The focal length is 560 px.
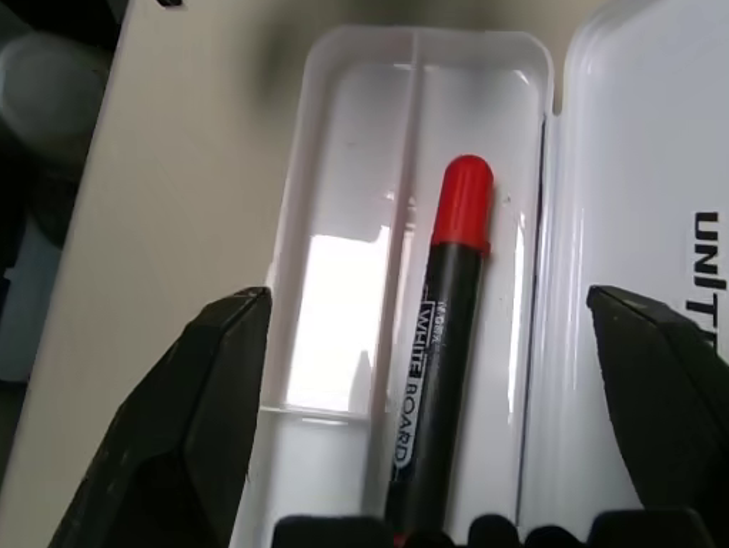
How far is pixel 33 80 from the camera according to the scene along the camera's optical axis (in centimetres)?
35.8

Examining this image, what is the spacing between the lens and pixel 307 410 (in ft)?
0.599

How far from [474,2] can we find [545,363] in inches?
5.22

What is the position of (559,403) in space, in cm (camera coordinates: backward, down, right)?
(-16.4, 3.8, 5.8)

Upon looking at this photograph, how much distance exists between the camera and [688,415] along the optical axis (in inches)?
3.19

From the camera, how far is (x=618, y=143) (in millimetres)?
162

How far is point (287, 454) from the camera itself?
0.183 metres

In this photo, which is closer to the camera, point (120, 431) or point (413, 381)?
point (120, 431)

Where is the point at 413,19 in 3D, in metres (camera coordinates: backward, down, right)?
(-0.207, -0.094, 0.018)

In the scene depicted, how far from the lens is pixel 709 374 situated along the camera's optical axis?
0.082m

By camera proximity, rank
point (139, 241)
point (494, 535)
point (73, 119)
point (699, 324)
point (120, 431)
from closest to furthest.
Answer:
point (494, 535) → point (120, 431) → point (699, 324) → point (139, 241) → point (73, 119)

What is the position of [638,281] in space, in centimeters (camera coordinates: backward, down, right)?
(-14.7, 0.2, 7.3)

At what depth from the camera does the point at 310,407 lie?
0.604 ft

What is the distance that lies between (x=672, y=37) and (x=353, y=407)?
0.467ft

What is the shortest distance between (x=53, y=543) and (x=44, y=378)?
0.153 meters

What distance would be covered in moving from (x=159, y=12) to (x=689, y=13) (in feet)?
0.621

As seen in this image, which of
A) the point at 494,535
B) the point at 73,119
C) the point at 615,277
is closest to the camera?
the point at 494,535

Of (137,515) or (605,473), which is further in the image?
(605,473)

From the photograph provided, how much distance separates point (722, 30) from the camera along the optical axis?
0.446ft

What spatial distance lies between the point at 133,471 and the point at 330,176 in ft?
0.459

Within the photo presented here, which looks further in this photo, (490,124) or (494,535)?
(490,124)

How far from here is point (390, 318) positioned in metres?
0.186

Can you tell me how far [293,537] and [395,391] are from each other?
0.121m
